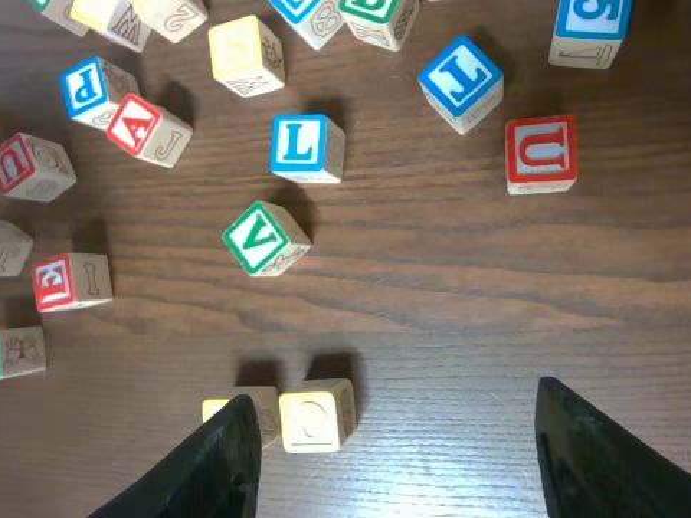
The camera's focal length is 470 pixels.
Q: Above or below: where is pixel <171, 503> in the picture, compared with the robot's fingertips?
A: below
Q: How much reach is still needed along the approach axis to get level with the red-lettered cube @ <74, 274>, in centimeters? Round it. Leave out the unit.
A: 17
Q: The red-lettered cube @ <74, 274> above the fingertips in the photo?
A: yes
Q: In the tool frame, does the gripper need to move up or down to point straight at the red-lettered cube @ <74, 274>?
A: down
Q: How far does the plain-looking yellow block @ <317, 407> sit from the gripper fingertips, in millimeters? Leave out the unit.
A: 146
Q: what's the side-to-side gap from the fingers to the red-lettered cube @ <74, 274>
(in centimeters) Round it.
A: left by 19
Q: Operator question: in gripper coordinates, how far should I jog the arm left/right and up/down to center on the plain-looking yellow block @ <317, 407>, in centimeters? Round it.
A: left by 3; down by 9
